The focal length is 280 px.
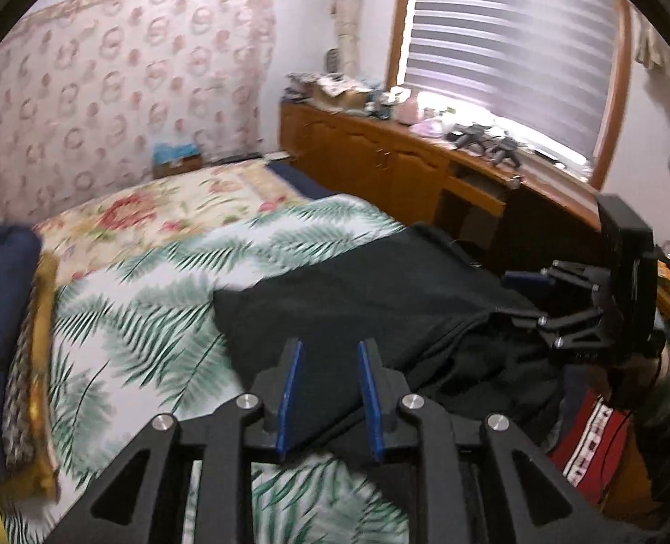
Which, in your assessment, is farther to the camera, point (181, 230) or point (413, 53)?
point (413, 53)

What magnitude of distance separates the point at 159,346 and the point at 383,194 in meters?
1.495

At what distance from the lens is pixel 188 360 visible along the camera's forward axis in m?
0.235

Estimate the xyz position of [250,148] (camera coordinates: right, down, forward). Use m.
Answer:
(-0.670, -0.976, 2.029)

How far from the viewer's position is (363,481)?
173 millimetres

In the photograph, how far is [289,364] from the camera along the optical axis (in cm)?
9.8

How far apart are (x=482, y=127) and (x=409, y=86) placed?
0.692 metres

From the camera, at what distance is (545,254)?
627 mm

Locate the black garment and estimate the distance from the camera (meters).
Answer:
(359, 290), 0.327 meters

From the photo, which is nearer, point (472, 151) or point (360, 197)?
point (472, 151)

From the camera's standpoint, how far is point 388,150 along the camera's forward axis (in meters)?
1.416

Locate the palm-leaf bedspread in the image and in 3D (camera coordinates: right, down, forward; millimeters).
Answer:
[151,318], at (-202, 51, 262)

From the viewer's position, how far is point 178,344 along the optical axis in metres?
0.246

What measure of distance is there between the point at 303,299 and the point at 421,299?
0.134 metres

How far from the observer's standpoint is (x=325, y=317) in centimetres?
29.3

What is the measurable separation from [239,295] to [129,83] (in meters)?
1.948

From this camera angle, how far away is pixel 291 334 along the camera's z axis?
27.0 cm

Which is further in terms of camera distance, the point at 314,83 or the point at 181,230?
the point at 314,83

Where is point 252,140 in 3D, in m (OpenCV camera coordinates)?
(-0.650, -1.036, 2.007)
